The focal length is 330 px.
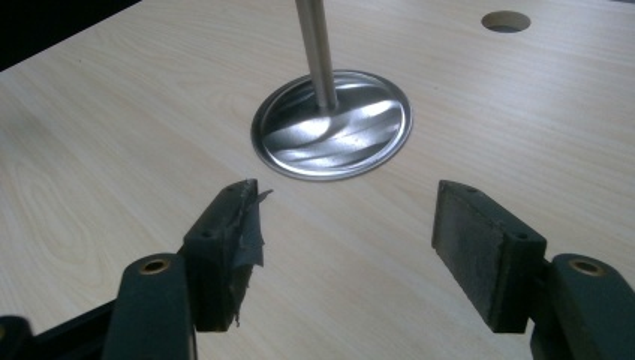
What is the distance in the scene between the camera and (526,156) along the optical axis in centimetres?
24.6

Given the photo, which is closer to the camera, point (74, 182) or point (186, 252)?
point (186, 252)

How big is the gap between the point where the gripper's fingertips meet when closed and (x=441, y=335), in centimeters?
12.5

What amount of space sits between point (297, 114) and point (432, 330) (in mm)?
203

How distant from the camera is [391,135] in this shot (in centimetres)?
27.2

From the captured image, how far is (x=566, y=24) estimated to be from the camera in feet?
1.099

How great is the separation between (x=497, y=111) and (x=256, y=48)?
0.277 m

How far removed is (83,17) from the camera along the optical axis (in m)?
0.793

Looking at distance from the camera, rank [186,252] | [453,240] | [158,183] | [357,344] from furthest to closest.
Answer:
1. [158,183]
2. [357,344]
3. [453,240]
4. [186,252]

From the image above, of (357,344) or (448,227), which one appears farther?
(357,344)

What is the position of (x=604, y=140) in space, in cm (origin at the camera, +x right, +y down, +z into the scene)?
(21.7, -3.0, 24.4)

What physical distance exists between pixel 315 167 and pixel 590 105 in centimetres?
23.3

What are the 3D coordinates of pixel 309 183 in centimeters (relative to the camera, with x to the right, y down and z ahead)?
(-0.6, 0.3, 26.1)

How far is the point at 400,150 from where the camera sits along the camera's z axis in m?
0.268

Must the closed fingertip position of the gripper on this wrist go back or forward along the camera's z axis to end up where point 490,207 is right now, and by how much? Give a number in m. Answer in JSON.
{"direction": "back", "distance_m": 0.032}

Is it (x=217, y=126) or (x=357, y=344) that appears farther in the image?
(x=217, y=126)

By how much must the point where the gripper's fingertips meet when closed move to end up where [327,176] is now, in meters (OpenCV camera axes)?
(-0.001, -0.009, 0.146)

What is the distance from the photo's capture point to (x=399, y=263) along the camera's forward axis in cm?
21.2

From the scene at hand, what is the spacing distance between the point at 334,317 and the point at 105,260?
0.595 feet

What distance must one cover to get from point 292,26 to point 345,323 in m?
0.361

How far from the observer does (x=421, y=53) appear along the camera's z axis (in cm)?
34.2

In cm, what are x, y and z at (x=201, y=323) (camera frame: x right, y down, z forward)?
(-2.6, 3.2, 7.2)

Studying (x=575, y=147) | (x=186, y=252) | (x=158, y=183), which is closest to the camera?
(x=186, y=252)

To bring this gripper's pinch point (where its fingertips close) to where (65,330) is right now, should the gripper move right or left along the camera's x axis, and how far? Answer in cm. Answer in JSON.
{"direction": "left", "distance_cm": 5.4}

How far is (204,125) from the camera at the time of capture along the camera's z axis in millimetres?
325

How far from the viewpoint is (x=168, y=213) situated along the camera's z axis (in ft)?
0.873

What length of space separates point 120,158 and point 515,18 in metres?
0.444
